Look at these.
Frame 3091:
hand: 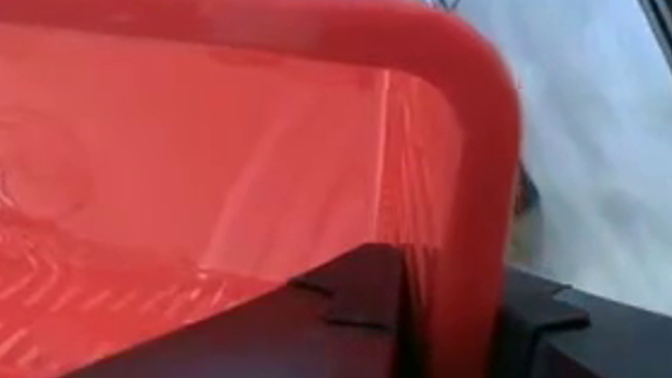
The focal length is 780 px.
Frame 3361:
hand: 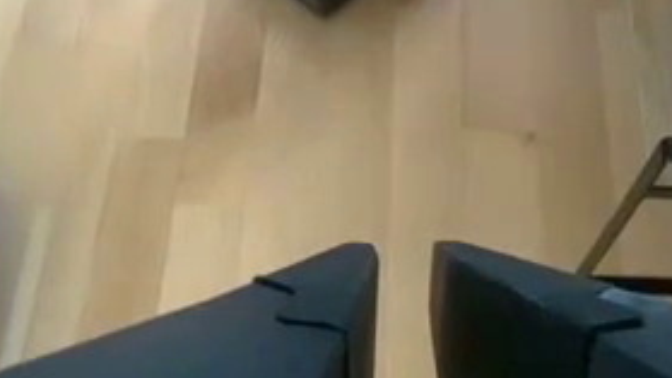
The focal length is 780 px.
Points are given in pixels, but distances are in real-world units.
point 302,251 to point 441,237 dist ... 0.09 m
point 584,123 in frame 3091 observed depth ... 2.39 m
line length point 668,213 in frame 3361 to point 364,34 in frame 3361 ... 0.25 m
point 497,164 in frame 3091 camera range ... 0.07 m
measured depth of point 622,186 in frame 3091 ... 2.35 m
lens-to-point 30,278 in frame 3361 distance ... 0.51 m
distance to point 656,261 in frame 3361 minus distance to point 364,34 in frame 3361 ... -0.09 m
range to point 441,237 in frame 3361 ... 0.51 m
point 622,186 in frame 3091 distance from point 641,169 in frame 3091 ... 0.16 m
